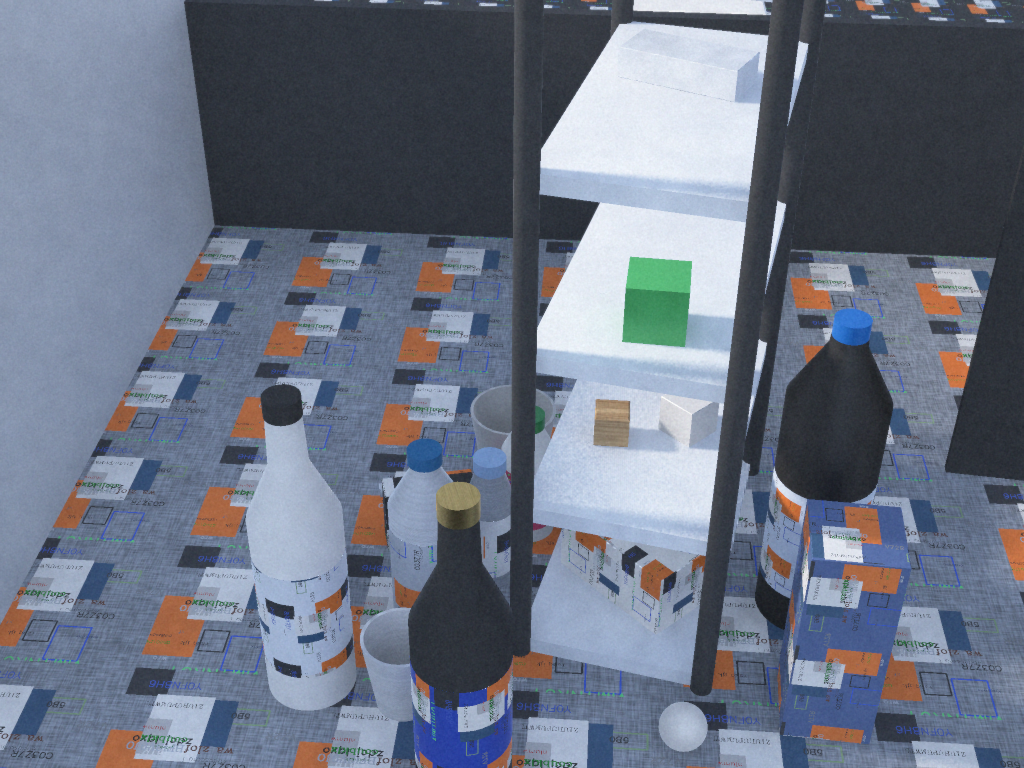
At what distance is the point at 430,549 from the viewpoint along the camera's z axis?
3.732 feet

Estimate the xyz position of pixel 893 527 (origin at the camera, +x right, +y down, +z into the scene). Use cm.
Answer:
(29.4, 11.1, 103.2)

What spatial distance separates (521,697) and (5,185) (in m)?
0.637

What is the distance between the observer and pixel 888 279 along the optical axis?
1.730 metres

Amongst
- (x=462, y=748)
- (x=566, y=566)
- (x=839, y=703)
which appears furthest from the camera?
(x=566, y=566)

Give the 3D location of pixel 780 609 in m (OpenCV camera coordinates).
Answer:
(0.242, 0.203, 1.206)

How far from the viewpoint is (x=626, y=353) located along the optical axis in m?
1.014

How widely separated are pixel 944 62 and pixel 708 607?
0.868m

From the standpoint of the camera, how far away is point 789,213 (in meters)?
1.221

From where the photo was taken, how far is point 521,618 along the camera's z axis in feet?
3.806

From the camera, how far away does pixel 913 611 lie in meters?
1.237

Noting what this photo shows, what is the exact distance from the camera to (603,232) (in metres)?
1.170

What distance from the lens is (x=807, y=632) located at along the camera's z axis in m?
1.046

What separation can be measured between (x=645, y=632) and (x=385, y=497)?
273 mm

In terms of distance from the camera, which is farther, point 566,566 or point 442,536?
point 566,566

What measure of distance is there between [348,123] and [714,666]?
0.915m

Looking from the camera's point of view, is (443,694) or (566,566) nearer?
(443,694)

